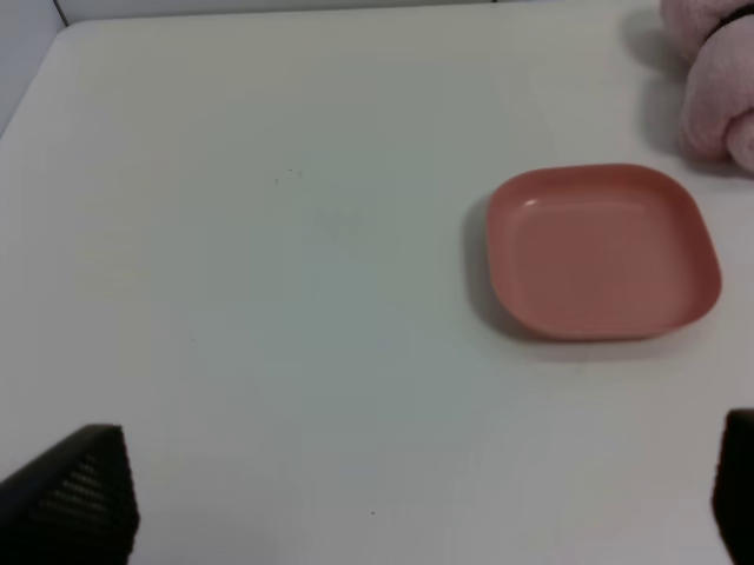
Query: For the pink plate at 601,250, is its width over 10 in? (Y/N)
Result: N
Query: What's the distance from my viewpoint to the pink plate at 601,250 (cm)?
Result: around 45.7 cm
